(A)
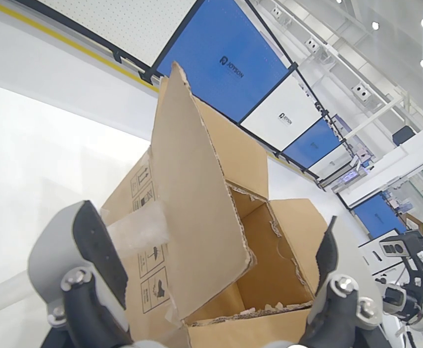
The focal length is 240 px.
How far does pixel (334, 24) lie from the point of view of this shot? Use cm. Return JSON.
{"answer_cm": 603}
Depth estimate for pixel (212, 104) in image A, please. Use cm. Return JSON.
{"answer_cm": 305}
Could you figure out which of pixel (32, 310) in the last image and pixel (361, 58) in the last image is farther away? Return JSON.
{"answer": "pixel (361, 58) in the last image"}
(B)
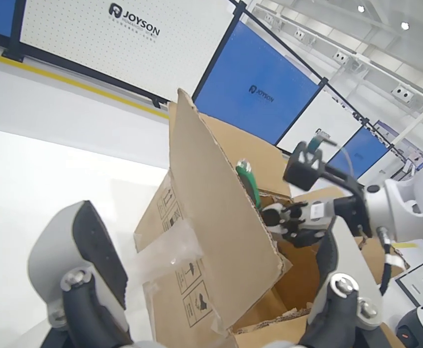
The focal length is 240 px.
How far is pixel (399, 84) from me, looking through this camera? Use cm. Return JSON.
{"answer_cm": 544}
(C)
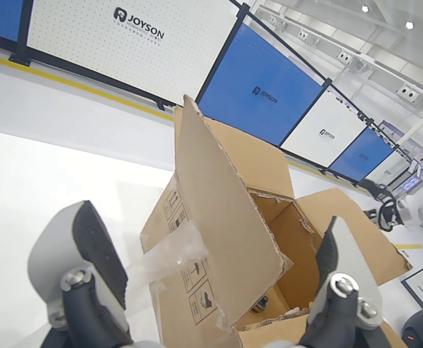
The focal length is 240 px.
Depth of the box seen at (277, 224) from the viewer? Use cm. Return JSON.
{"answer_cm": 54}
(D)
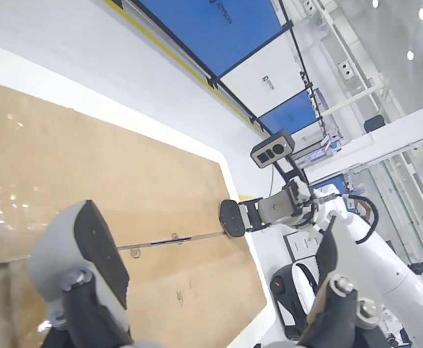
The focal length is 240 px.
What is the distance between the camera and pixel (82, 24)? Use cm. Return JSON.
{"answer_cm": 157}
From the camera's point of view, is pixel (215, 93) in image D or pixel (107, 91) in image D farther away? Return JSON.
{"answer": "pixel (215, 93) in image D"}
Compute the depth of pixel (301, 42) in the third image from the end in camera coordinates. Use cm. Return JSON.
{"answer_cm": 570}
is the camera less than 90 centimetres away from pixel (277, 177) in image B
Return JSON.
{"answer": true}
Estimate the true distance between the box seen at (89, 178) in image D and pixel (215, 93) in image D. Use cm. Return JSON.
{"answer_cm": 317}
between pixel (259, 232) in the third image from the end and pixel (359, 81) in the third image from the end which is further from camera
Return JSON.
{"answer": "pixel (359, 81) in the third image from the end"}
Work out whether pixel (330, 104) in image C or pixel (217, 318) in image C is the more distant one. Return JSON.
{"answer": "pixel (330, 104) in image C"}
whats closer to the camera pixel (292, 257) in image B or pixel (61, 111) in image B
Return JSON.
{"answer": "pixel (292, 257) in image B"}
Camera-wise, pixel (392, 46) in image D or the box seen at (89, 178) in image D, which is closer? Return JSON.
{"answer": "box seen at (89, 178) in image D"}
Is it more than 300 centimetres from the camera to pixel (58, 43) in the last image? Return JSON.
{"answer": false}
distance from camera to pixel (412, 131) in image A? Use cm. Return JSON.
{"answer_cm": 538}
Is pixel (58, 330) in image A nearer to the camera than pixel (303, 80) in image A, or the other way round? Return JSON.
{"answer": "pixel (58, 330) in image A"}
